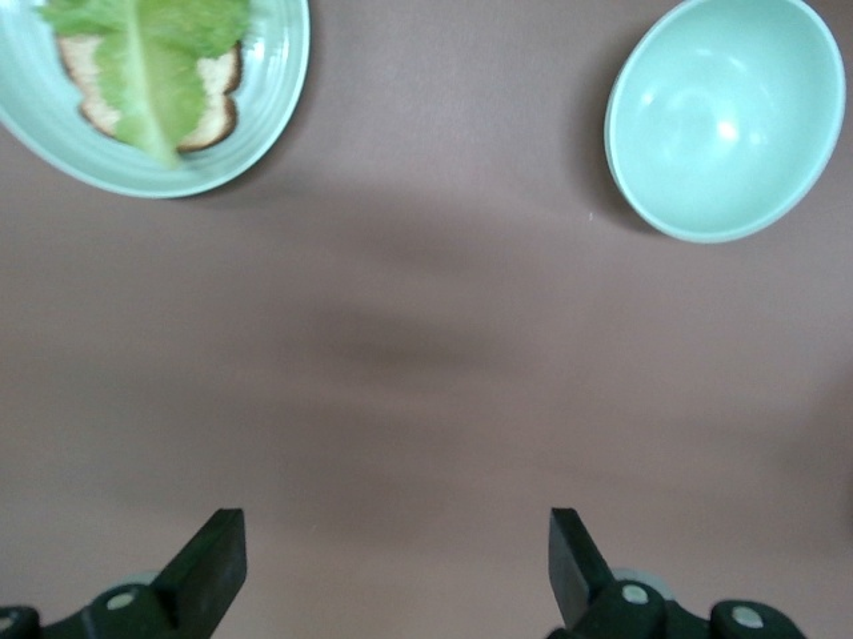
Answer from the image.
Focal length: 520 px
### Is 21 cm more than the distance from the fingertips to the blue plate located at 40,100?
No

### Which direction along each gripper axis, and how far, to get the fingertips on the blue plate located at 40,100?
Left by 22.6 cm, then up by 18.5 cm, then forward by 16.2 cm

